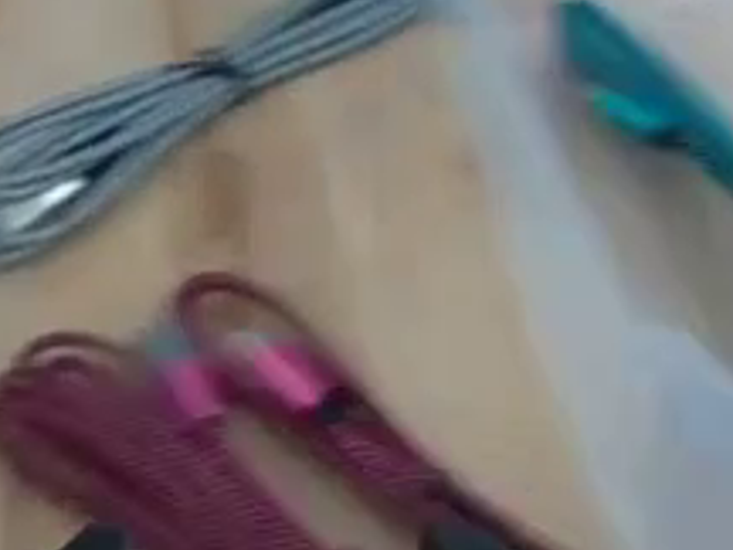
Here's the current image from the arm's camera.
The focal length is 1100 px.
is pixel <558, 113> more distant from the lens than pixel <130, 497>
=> Yep.
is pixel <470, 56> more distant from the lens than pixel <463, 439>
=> Yep.
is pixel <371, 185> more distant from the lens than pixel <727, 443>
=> Yep.
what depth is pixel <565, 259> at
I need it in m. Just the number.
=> 0.280
